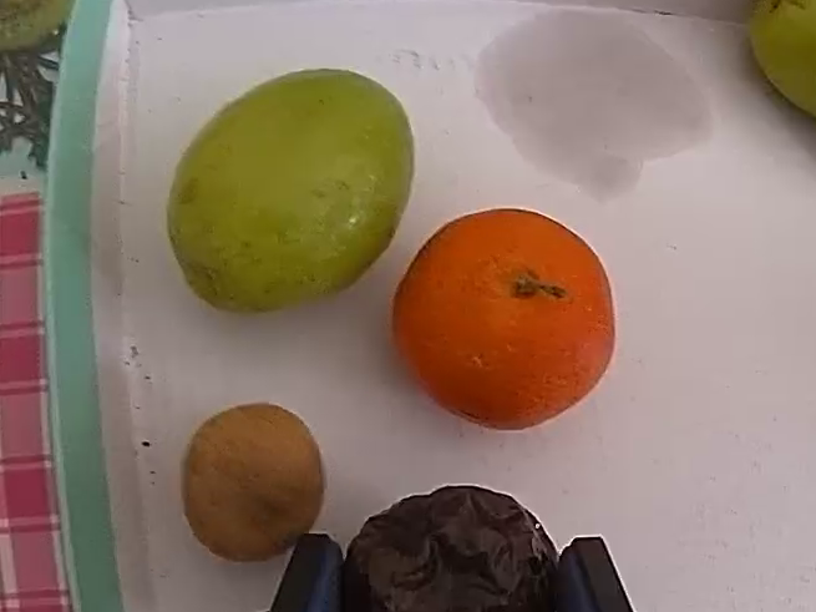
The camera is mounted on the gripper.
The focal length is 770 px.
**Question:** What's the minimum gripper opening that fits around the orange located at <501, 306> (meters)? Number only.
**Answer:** 0.038

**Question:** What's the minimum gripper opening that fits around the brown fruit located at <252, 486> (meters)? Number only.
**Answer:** 0.023

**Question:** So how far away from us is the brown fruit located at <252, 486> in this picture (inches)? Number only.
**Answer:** 4.6

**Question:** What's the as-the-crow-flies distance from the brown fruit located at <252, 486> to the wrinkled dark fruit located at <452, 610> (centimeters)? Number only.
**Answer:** 3.7

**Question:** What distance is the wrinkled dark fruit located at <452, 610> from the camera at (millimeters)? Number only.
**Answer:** 107

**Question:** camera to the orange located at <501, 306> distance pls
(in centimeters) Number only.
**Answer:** 12.2

